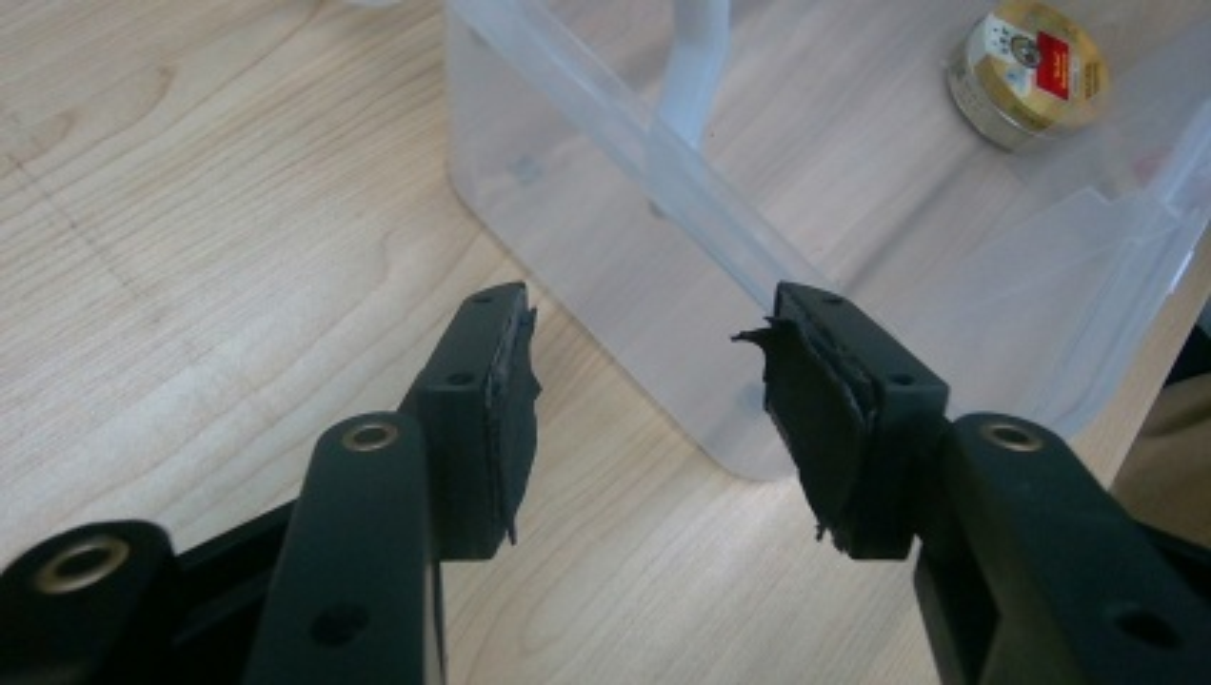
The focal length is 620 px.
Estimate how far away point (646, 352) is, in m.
0.20
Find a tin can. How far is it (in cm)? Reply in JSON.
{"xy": [1026, 78], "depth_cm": 27.7}
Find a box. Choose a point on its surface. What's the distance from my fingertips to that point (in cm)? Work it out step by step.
Where the fingertips would meet: at (658, 384), depth ≈ 11.4 cm
Box: at (829, 155), depth ≈ 26.9 cm
Ahead = object depth - fingertip depth = 26.9 - 11.4 = 15.5 cm
Right of the fingertips ≈ 8.8 cm
Down from the fingertips ≈ -8.9 cm
Total distance = sqrt(ahead^2 + right^2 + down^2) = sqrt(15.5^2 + 8.8^2 + (-8.9)^2) = 19.9 cm
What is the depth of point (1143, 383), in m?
0.27
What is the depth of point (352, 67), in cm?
23.2
